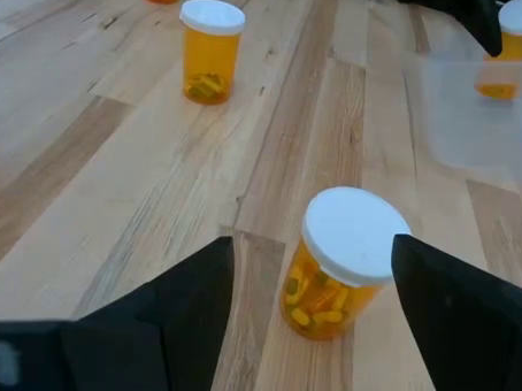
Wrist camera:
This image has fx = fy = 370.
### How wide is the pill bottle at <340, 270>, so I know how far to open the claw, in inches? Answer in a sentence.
The estimated width of the pill bottle at <340, 270> is 1.6 in.

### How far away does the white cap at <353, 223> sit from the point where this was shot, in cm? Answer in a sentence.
Seen from the camera, the white cap at <353, 223> lies at a depth of 15.5 cm.

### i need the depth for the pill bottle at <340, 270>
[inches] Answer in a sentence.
In camera coordinates, the pill bottle at <340, 270> has a depth of 5.6 in.

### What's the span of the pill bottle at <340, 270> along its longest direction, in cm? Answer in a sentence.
The physical length of the pill bottle at <340, 270> comes to roughly 7.7 cm.

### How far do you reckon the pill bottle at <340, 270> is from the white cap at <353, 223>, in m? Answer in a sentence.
A string stretched from the pill bottle at <340, 270> to the white cap at <353, 223> would measure 0.023 m.

